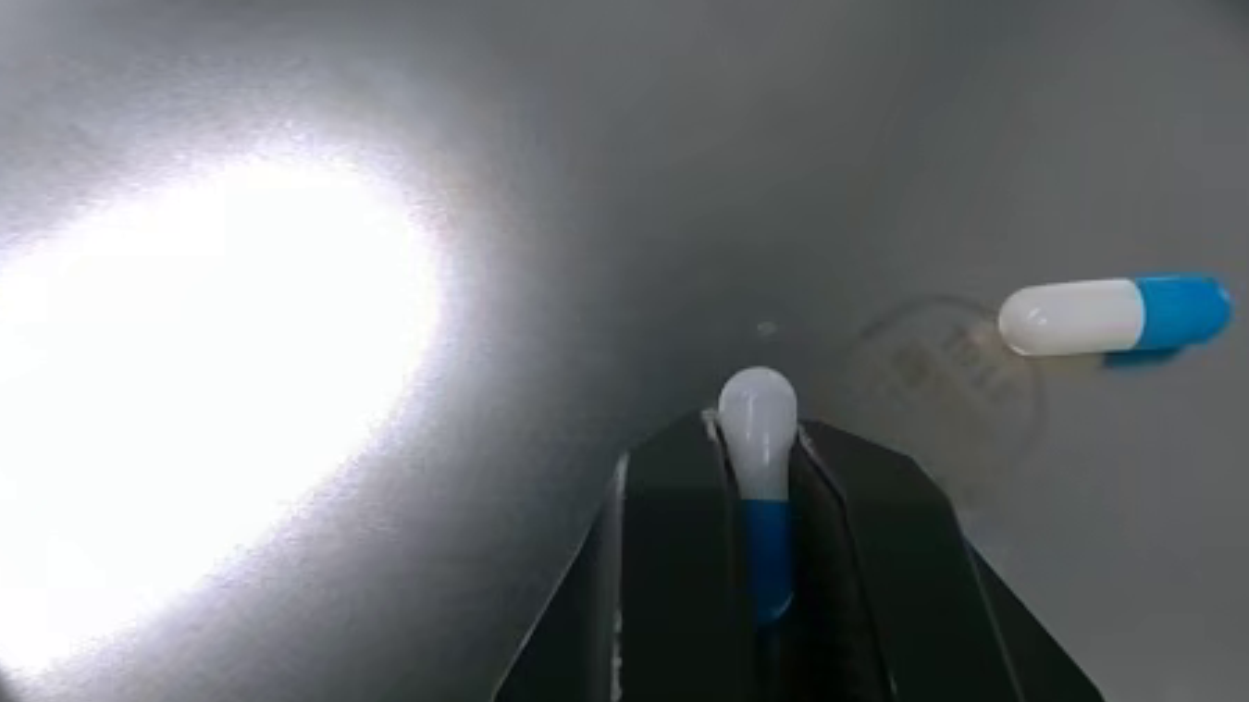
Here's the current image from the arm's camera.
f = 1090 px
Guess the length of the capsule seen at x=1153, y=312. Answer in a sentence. The physical length of the capsule seen at x=1153, y=312 comes to roughly 2.5 centimetres.
